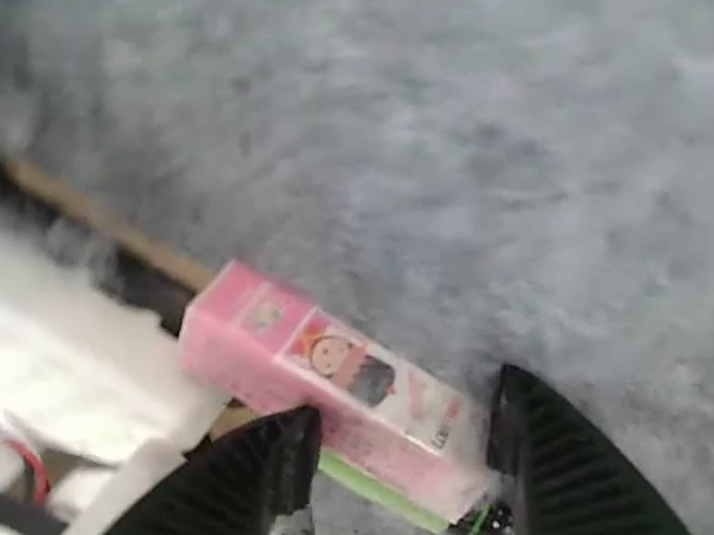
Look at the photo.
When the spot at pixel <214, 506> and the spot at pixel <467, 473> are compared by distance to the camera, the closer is the spot at pixel <214, 506>.
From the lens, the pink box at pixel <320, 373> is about 13.5 cm away.
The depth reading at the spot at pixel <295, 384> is 13.7 cm.
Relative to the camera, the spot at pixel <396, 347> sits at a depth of 13.9 cm.
